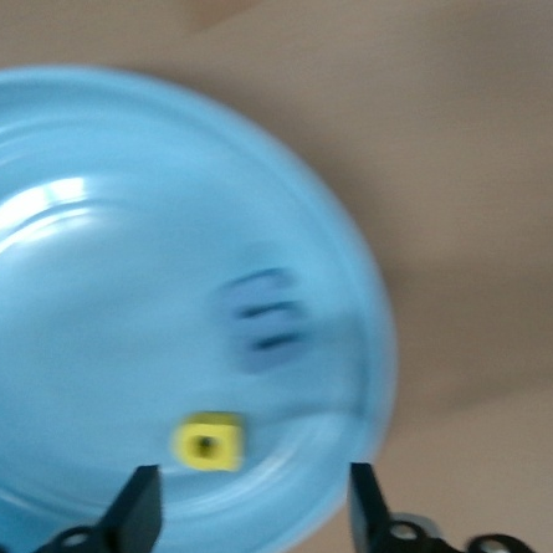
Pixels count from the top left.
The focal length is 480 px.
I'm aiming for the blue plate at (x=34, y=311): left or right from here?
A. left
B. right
A
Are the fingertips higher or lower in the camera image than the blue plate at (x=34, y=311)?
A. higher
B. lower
B
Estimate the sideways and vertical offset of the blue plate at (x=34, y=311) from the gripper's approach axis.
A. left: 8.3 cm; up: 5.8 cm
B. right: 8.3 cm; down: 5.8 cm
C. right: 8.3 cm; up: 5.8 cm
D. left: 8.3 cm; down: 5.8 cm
A
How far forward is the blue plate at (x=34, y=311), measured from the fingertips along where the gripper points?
1.8 cm
